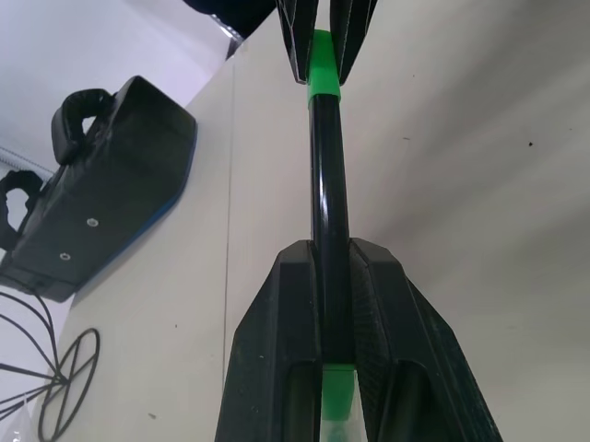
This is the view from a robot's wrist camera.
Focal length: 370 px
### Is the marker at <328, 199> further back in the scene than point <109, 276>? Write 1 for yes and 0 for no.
0

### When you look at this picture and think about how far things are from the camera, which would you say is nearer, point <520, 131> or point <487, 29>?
point <520, 131>

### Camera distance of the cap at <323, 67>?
approx. 11.8cm

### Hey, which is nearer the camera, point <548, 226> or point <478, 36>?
point <548, 226>

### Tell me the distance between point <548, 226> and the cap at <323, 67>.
approx. 11.0cm

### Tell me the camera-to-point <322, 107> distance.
approx. 11.3cm

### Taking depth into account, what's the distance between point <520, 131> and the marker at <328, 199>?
approx. 13.0cm

